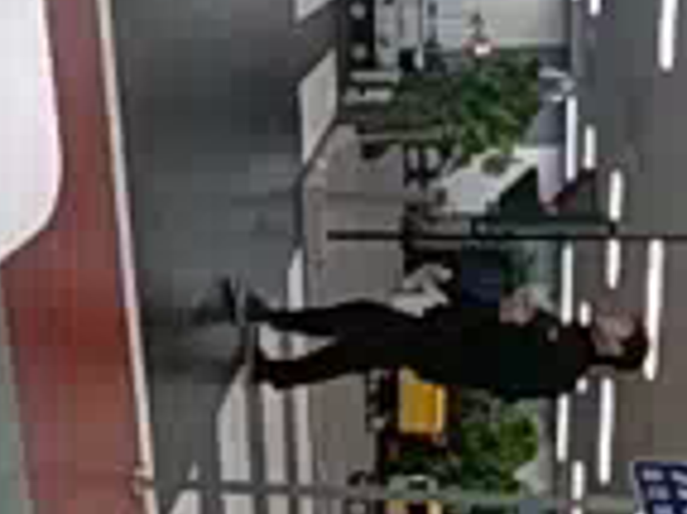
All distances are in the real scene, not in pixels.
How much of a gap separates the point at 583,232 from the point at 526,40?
691.9cm

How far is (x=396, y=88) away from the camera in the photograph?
31.451 ft

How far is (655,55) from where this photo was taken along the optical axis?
9.221 meters

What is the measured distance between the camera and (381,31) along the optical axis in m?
9.669

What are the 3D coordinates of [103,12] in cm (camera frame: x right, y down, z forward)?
(-73.6, -74.7, 310.5)

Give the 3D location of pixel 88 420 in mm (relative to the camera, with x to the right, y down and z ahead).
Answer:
(-742, 470, 2982)

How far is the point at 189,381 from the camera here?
4.051 metres

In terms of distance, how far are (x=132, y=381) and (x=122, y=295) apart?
30.4 centimetres

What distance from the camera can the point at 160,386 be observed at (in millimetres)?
3661

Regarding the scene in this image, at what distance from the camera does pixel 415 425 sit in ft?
32.614

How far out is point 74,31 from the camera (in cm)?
286.5

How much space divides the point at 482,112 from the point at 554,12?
4.176 meters

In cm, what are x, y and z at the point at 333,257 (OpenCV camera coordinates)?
(-9.4, -0.7, 788.1)

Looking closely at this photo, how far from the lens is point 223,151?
15.244 ft

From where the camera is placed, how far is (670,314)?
856.3 centimetres

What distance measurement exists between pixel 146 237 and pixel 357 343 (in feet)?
7.136
